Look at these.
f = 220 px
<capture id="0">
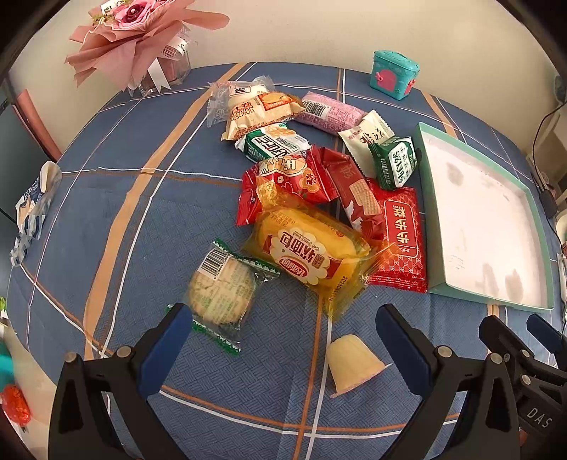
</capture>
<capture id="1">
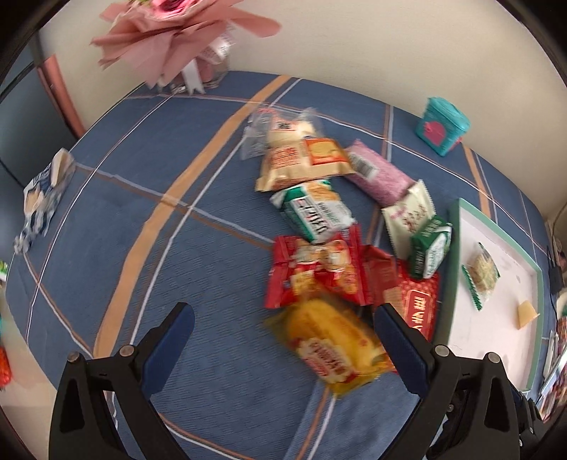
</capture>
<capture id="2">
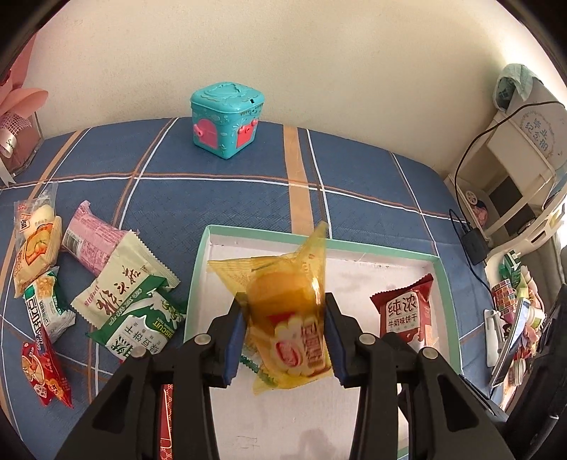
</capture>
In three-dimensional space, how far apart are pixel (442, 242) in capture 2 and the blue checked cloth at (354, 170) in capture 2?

7.9 inches.

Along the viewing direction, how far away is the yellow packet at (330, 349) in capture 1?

5.0 inches.

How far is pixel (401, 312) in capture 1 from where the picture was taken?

5.6 inches.

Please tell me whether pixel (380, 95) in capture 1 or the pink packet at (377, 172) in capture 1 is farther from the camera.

Pixel (380, 95) in capture 1.

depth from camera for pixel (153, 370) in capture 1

2.3 inches.

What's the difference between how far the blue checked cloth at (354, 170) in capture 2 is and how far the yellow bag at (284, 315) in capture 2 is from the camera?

8.7 inches.

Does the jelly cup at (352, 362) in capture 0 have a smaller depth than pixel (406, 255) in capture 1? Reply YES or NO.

YES.

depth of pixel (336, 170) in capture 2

12.2 inches.

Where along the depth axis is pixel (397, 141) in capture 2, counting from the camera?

15.8 inches.

